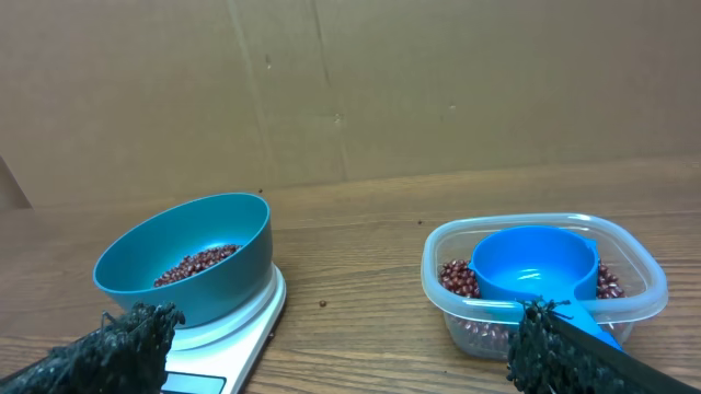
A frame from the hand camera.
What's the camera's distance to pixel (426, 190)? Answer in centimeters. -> It's about 56.0 centimeters away.
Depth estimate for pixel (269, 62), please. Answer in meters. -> The camera is 0.589 meters from pixel (269, 62).
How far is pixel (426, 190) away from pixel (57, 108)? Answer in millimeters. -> I get 754 millimeters.
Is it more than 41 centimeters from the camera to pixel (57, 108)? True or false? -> true
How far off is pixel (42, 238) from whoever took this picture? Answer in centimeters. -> It's about 68.1 centimeters away.
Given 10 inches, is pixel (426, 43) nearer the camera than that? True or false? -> false
